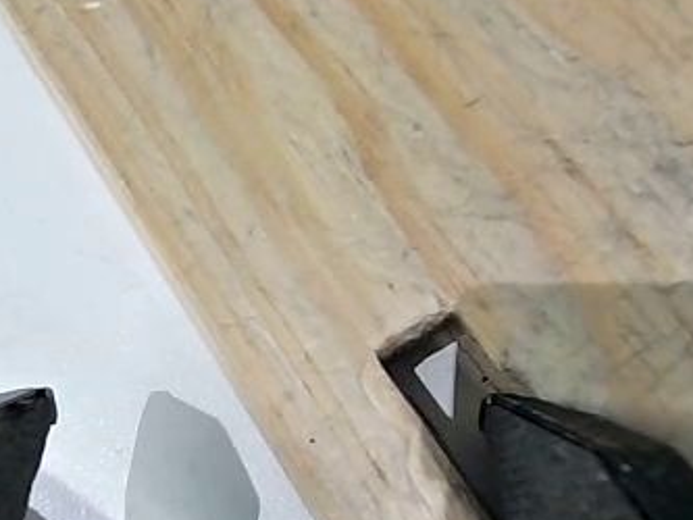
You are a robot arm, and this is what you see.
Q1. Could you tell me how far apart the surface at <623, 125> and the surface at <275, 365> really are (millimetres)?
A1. 68 millimetres

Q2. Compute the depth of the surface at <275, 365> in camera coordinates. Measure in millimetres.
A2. 96 millimetres

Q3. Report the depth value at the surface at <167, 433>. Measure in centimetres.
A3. 11.3 centimetres

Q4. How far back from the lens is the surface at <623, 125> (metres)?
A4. 0.112 metres

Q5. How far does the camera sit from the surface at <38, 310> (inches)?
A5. 4.8 inches

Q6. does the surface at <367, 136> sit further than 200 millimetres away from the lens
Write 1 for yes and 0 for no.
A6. 0

